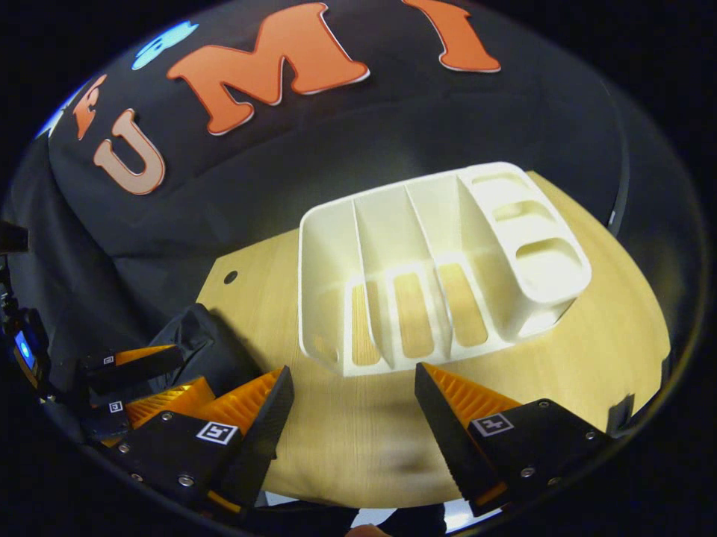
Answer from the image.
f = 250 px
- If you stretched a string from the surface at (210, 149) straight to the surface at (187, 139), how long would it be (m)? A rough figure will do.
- About 0.07 m, straight-line.
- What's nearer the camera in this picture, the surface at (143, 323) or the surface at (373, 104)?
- The surface at (373, 104).
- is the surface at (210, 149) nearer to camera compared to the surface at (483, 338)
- No
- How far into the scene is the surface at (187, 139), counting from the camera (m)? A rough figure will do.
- The depth is 0.36 m.
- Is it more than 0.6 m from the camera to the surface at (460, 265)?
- No
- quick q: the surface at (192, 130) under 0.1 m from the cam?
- No
